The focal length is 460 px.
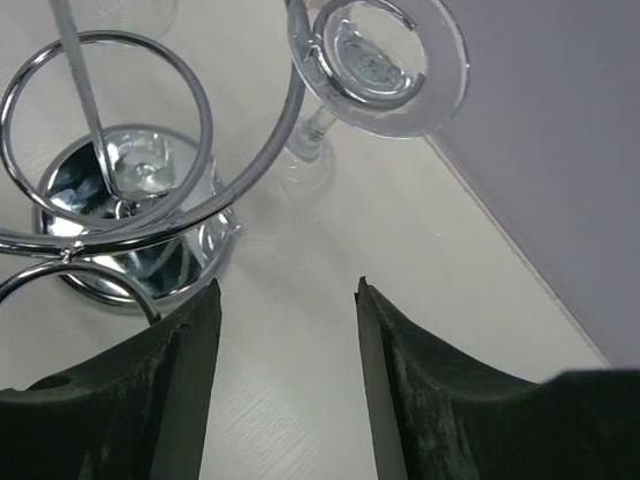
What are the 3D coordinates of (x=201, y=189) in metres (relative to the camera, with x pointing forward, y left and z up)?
(0.352, 0.093, 0.039)

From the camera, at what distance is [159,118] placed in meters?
0.369

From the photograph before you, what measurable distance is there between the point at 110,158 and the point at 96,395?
31.0 centimetres

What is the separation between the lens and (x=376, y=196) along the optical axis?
0.413m

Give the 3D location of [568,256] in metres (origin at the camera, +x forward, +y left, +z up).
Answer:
(0.413, -0.224, -0.015)

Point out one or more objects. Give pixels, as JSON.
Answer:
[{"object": "wine glass", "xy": [379, 60]}]

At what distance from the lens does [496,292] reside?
1.405 ft

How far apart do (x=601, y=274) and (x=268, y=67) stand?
34.5 cm

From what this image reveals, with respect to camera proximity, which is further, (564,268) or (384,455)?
(564,268)

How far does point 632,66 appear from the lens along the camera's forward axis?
28.3 cm

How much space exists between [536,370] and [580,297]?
80 mm

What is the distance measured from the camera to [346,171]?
410mm

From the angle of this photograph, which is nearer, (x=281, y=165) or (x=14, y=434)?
(x=14, y=434)

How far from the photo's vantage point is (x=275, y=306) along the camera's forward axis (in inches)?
14.33

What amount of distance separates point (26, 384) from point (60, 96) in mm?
217

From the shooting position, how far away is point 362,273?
39.3 centimetres

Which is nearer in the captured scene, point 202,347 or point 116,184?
point 202,347

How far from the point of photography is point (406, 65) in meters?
0.155
